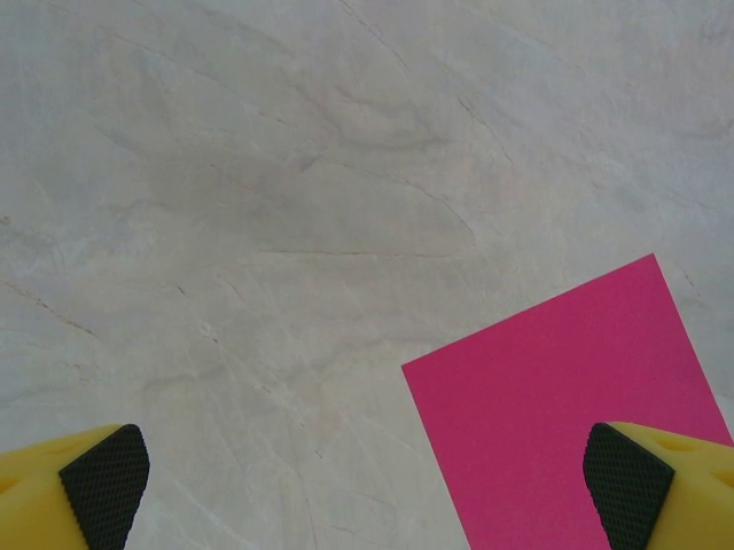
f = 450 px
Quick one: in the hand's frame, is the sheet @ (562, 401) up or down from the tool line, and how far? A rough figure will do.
It's 10 centimeters down in the gripper's frame.
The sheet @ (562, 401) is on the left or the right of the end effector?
Going by the photo, right.
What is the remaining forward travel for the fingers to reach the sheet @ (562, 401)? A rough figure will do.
13 centimeters forward.
